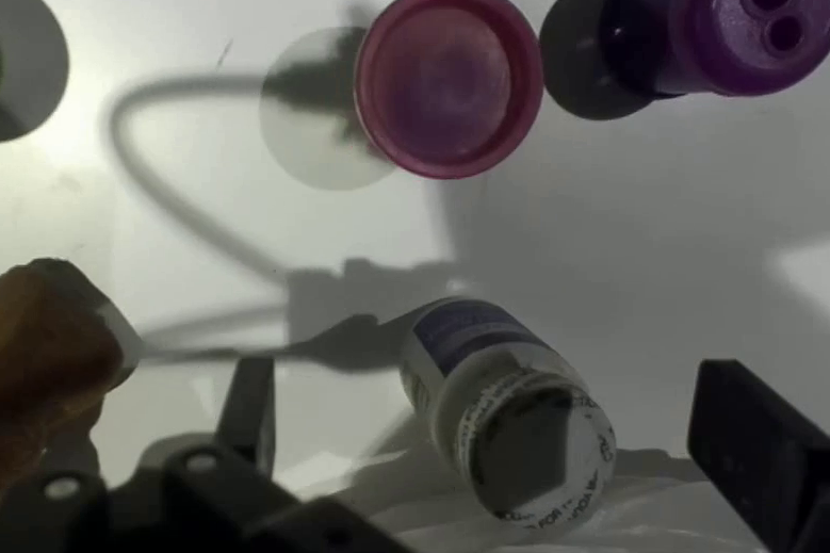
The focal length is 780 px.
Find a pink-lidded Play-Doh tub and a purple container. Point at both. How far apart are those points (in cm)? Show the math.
Pink-lidded Play-Doh tub: pixel (446, 80), depth ≈ 21.0 cm
Purple container: pixel (725, 12), depth ≈ 20.7 cm
Offset in the image plane ≈ 7.5 cm
Depth offset = 21.0 - 20.7 = 0.3 cm
Straight-line distance = sqrt(offset in the image plane^2 + depth offset^2) = sqrt(7.5^2 + 0.3^2) = 7.5 cm
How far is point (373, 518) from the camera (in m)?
0.286
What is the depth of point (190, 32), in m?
0.249
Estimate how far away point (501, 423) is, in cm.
19.8
